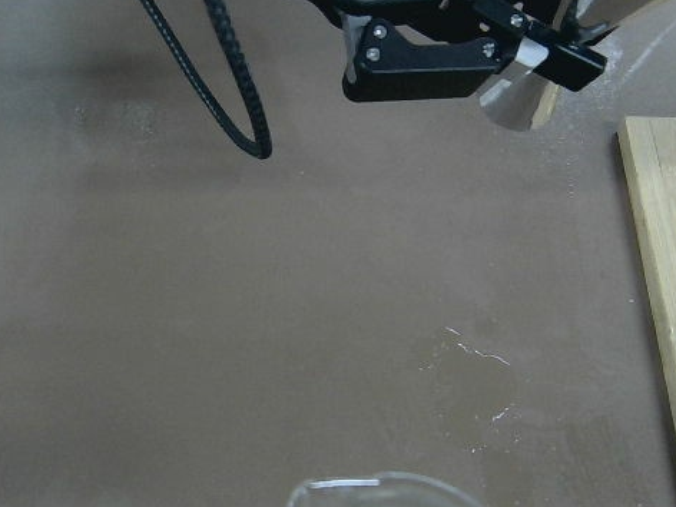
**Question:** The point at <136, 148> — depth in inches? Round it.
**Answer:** roughly 21 inches

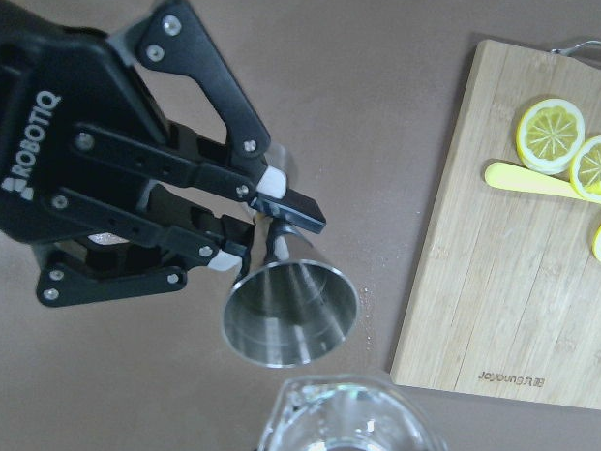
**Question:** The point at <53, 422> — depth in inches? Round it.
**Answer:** roughly 18 inches

